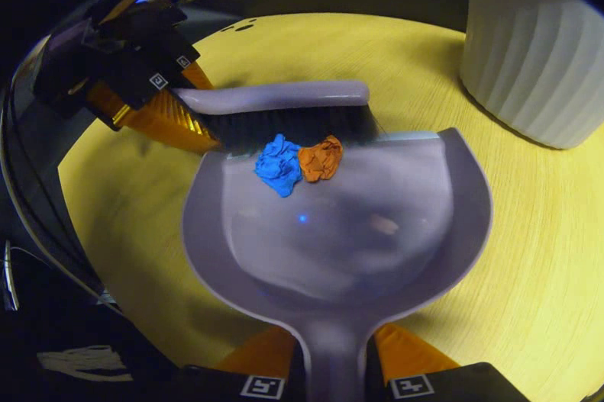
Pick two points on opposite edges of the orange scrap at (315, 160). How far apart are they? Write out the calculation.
Actual span ~ 3.1 cm
Edges: (300, 165), (342, 154)
Span in the image = sqrt((342 - 300)**2 + (165 - 154)**2) = 43 px
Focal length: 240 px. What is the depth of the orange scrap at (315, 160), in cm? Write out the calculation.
Distance = focal length * actual span / span in the image = 240 * 3.1 / 43 = 17.3 cm
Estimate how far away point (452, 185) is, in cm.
15.4
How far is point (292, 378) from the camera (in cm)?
7.0
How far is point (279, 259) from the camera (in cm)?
15.6
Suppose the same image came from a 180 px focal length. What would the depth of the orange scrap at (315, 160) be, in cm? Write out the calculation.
Distance = focal length * actual span / span in the image = 180 * 3.1 / 43 = 13.0 cm
